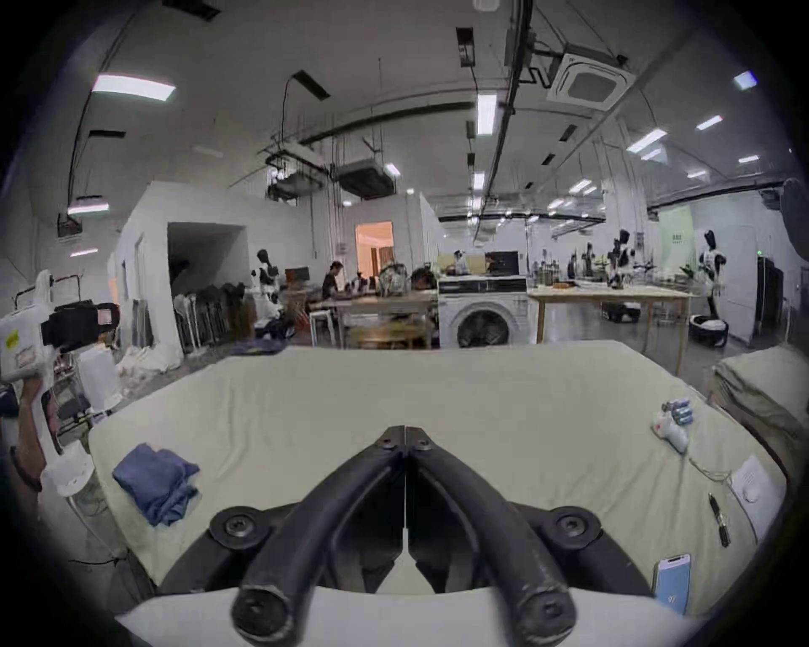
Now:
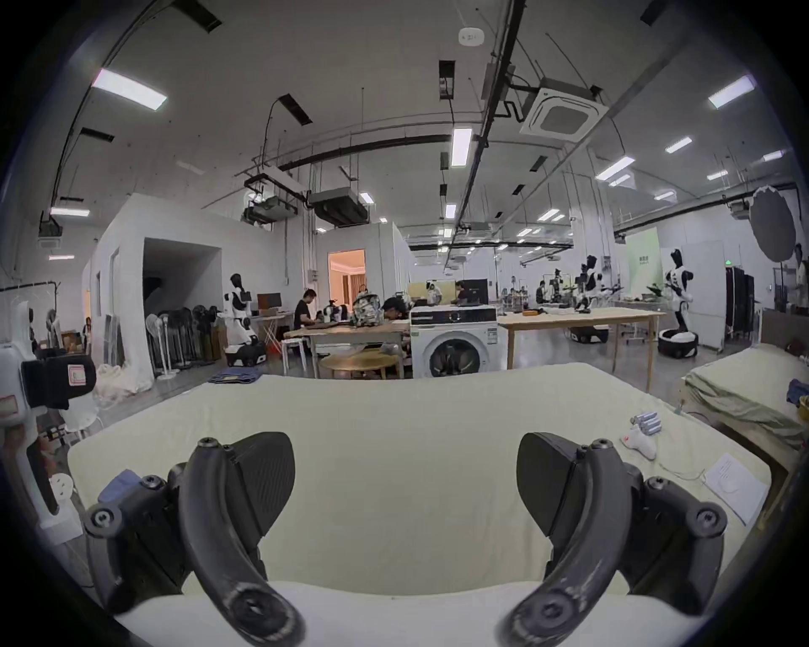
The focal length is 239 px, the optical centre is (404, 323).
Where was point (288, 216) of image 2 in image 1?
[313, 190]
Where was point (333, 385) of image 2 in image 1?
[356, 355]
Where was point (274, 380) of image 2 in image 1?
[298, 351]
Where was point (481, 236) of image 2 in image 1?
[511, 208]
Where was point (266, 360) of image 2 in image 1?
[295, 334]
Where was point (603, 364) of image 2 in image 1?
[634, 344]
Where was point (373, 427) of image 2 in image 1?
[395, 398]
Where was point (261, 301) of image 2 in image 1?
[289, 276]
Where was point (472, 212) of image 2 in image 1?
[501, 182]
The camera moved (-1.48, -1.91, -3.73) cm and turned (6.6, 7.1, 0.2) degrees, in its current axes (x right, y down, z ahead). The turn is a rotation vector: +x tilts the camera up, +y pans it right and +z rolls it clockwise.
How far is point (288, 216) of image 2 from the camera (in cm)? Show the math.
In image 1: (313, 190)
Lens distortion: too large to triangulate
Depth ≈ 557.7 cm
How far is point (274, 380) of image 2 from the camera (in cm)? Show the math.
In image 1: (298, 351)
Lens distortion: too large to triangulate
Depth ≈ 110.9 cm
